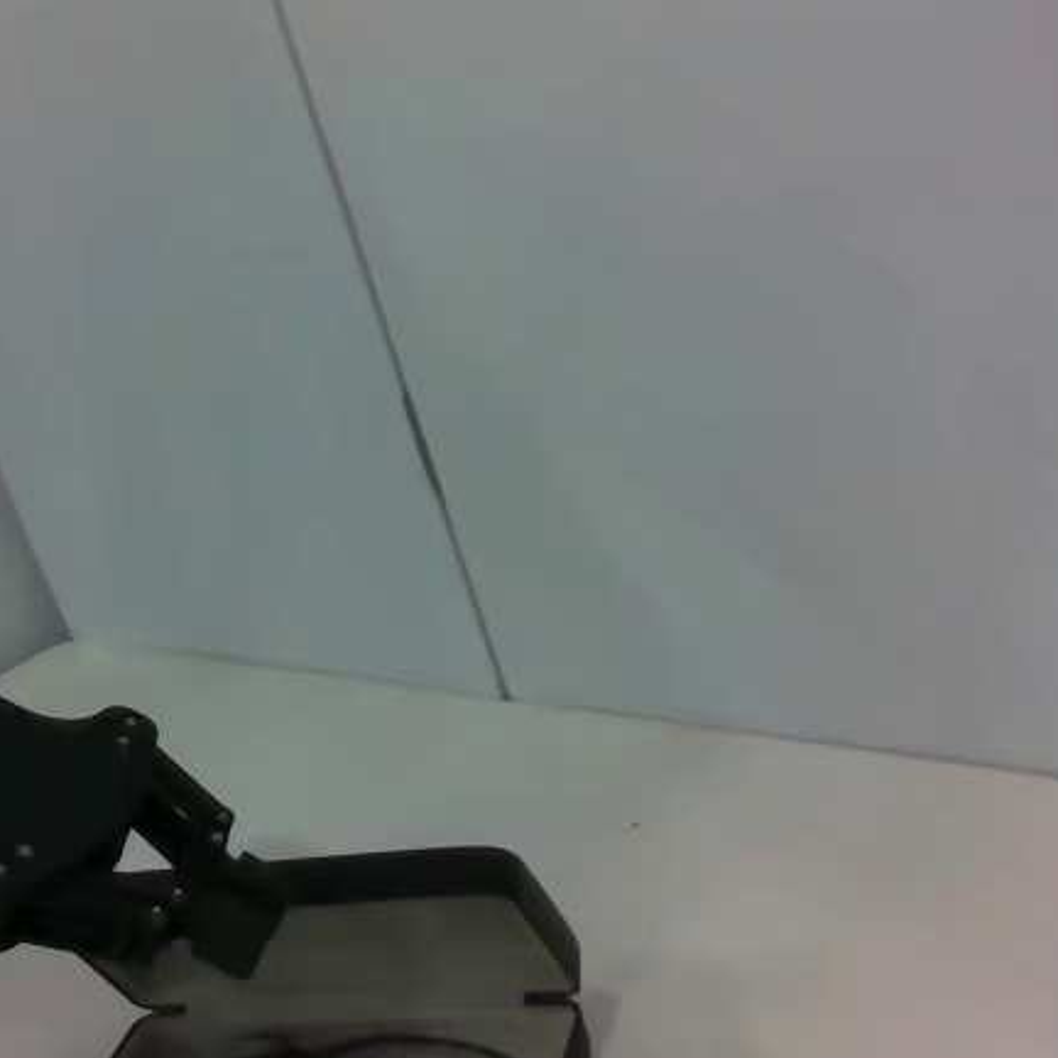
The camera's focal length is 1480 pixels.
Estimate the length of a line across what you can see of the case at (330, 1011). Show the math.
True size ≈ 14.9 cm
Opposite edges: (150, 1011), (579, 1011)
Size in the image = 579 - 150 = 429 px
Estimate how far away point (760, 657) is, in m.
0.58
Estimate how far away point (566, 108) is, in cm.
51.5
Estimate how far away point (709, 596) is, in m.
0.58
